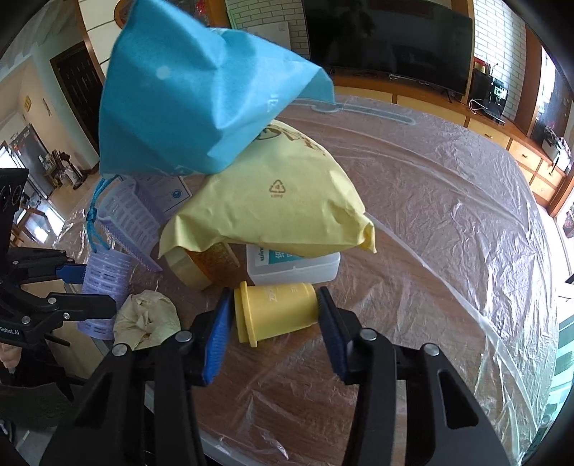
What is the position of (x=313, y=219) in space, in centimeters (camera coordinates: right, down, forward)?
(1.3, -0.8, 7.8)

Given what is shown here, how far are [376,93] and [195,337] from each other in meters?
1.610

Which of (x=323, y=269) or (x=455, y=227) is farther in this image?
(x=455, y=227)

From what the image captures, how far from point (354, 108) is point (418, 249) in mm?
232

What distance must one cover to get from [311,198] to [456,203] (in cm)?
16.4

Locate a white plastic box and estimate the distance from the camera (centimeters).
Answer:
[294,265], 10.9 centimeters

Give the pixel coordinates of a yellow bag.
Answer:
(273, 208)

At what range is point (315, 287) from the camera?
0.417 feet

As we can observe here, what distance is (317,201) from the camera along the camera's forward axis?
0.254 ft

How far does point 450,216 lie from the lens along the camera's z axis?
0.140m

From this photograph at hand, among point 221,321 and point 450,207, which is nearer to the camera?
point 221,321

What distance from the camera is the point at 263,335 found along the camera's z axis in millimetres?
100

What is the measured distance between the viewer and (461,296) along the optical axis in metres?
0.105

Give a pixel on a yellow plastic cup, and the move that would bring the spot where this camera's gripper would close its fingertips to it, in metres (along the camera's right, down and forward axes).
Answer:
[276,312], offset (-0.002, -0.004, -0.029)

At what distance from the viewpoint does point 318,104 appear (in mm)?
274

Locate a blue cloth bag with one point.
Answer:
(201,93)

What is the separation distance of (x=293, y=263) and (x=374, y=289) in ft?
0.178

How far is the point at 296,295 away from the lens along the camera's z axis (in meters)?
0.105

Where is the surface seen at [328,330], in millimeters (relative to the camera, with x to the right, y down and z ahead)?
(22, 38, 88)

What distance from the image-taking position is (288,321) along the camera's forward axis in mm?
101

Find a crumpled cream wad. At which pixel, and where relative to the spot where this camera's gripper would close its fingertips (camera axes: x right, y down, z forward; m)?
[147,319], offset (-0.080, 0.010, -0.018)

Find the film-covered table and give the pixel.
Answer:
[448, 215]
